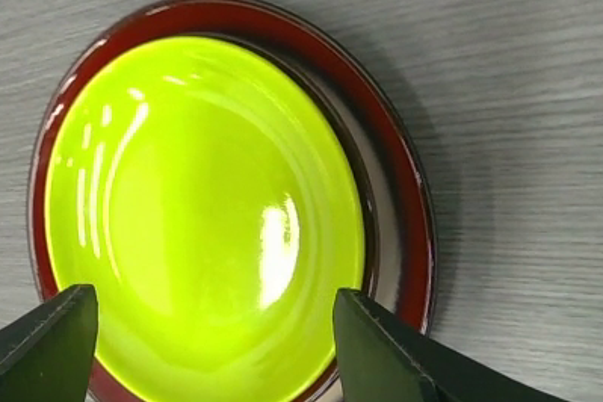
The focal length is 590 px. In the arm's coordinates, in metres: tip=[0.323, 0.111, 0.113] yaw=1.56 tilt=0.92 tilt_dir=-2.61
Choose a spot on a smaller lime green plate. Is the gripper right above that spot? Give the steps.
Smaller lime green plate: pixel (201, 195)
Going straight down, the gripper lands at: (317, 263)
Gap right in the image ≈ -0.049 m
Gap up in the image ≈ 0.020 m
Image right, in the arm's axes = (cos(yaw), sin(yaw)) = (cos(1.56), sin(1.56)) = (0.011, 1.000)
Image up, in the arm's axes = (-sin(yaw), cos(yaw)) = (-1.000, 0.011)
Move = gap right × image right + gap up × image up = -0.049 × (0.011, 1.000) + 0.020 × (-1.000, 0.011) = (-0.021, -0.049) m
Goal = tip + move = (0.323, 0.111) + (-0.021, -0.049) = (0.302, 0.062) m
Distance to move = √((-0.021)² + (-0.049)²) = 0.053 m
Lined up (within 0.02 m)? 0.053 ≥ 0.02, so no
